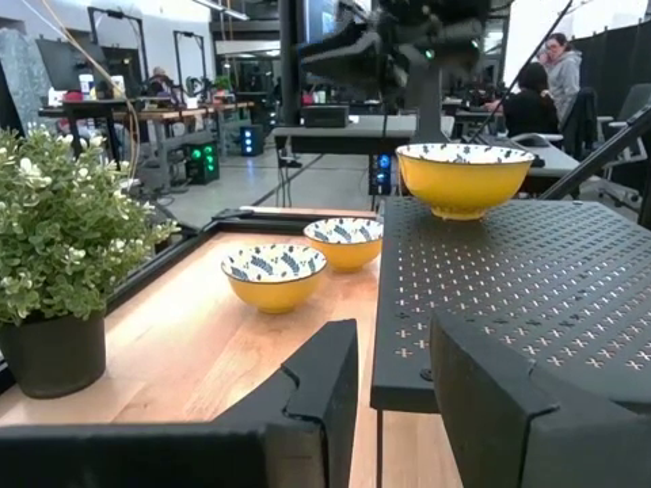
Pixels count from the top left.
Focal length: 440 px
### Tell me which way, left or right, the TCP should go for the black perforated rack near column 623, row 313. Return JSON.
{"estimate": "right"}

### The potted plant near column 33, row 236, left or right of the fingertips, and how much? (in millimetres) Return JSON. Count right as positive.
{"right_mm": -221}

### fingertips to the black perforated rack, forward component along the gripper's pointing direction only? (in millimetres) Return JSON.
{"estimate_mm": 113}

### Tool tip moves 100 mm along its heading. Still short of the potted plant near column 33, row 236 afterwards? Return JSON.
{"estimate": true}

